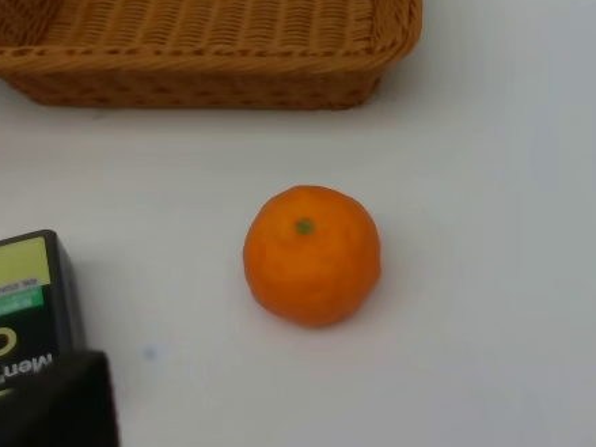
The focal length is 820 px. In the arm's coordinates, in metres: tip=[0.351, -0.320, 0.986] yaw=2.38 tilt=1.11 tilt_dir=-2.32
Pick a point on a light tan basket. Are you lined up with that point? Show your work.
Light tan basket: at (194, 75)
Spot straight below the gripper: below the image
Error right in the image ≈ -0.132 m
Error up in the image ≈ 0.326 m
Image right, in the arm's axes = (cos(yaw), sin(yaw)) = (cos(2.38), sin(2.38)) = (-0.724, 0.690)
Image up, in the arm's axes = (-sin(yaw), cos(yaw)) = (-0.690, -0.724)
Move = error right * image right + error up * image up = -0.132 * (-0.724, 0.690) + 0.326 * (-0.690, -0.724) = (-0.129, -0.327) m
Target = tip + move = (0.351, -0.320) + (-0.129, -0.327) = (0.222, -0.647) m
Length of the move = sqrt((-0.129)^2 + (-0.327)^2) = 0.352 m
Lined up (within 0.02 m)? 0.352 >= 0.02, so no
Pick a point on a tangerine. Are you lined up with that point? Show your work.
Tangerine: at (311, 256)
Spot straight below the gripper: below the image
Error right in the image ≈ -0.050 m
Error up in the image ≈ 0.179 m
Image right, in the arm's axes = (cos(yaw), sin(yaw)) = (cos(2.38), sin(2.38)) = (-0.724, 0.690)
Image up, in the arm's axes = (-sin(yaw), cos(yaw)) = (-0.690, -0.724)
Move = error right * image right + error up * image up = -0.050 * (-0.724, 0.690) + 0.179 * (-0.690, -0.724) = (-0.087, -0.164) m
Target = tip + move = (0.351, -0.320) + (-0.087, -0.164) = (0.264, -0.484) m
Length of the move = sqrt((-0.087)^2 + (-0.164)^2) = 0.186 m
Lined up (within 0.02 m)? 0.186 >= 0.02, so no
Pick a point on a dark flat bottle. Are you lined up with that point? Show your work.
Dark flat bottle: at (10, 313)
Spot straight below the gripper: below the image
Error right in the image ≈ -0.197 m
Error up in the image ≈ 0.160 m
Image right, in the arm's axes = (cos(yaw), sin(yaw)) = (cos(2.38), sin(2.38)) = (-0.724, 0.690)
Image up, in the arm's axes = (-sin(yaw), cos(yaw)) = (-0.690, -0.724)
Move = error right * image right + error up * image up = -0.197 * (-0.724, 0.690) + 0.160 * (-0.690, -0.724) = (0.032, -0.252) m
Target = tip + move = (0.351, -0.320) + (0.032, -0.252) = (0.383, -0.572) m
Length of the move = sqrt(0.032^2 + (-0.252)^2) = 0.254 m
Lined up (within 0.02 m)? 0.254 >= 0.02, so no
